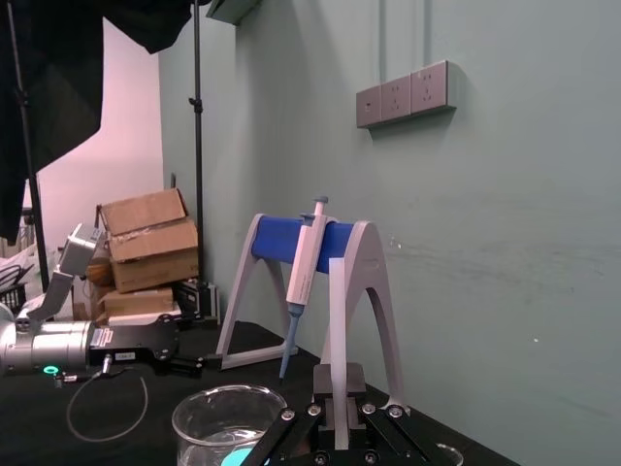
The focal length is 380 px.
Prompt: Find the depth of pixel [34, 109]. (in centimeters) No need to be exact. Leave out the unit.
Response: 109

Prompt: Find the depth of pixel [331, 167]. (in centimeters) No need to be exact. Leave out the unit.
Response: 109

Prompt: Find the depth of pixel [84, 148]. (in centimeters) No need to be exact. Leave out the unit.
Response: 231

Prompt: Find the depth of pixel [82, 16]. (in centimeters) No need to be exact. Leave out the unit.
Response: 114

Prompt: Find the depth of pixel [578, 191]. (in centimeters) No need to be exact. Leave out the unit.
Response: 59

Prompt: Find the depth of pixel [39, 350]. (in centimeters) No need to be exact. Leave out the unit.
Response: 41

